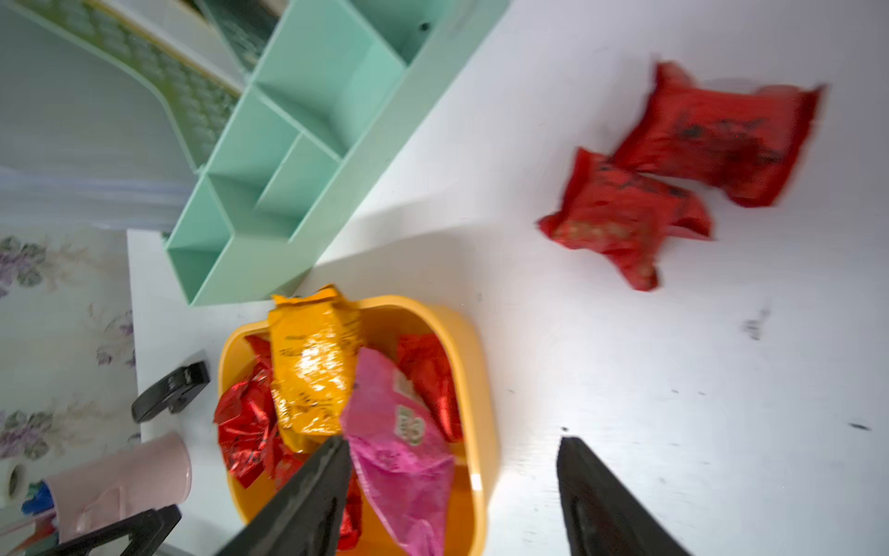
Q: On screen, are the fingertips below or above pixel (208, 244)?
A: below
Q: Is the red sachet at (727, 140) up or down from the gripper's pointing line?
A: up
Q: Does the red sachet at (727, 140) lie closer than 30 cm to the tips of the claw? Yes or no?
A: yes
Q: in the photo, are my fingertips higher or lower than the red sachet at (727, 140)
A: lower
